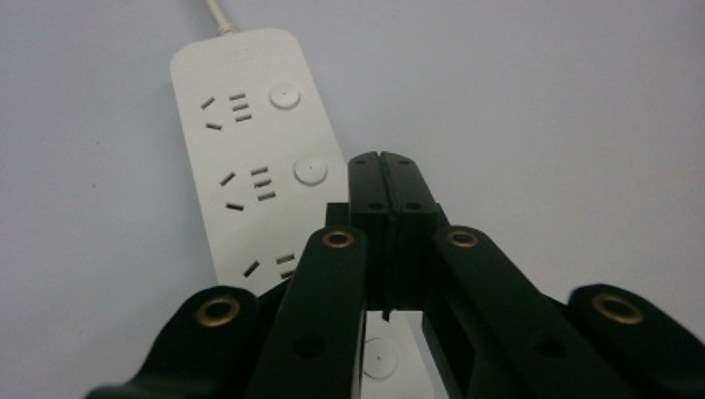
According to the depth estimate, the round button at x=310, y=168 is 17 centimeters from the camera.
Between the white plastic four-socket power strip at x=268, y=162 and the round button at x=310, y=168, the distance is 2 centimeters.
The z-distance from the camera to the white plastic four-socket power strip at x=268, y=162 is 17 centimeters.
